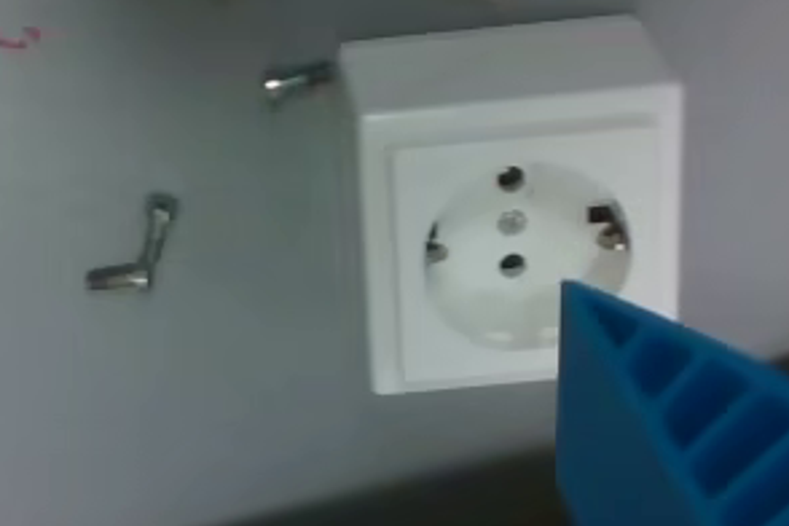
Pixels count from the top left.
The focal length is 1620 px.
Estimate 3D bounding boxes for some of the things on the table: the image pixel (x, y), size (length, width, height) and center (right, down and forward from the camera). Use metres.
- white power socket: [497, 170], [0.061, 0.060, 0.052], [0.022, -0.015, 0.339] m

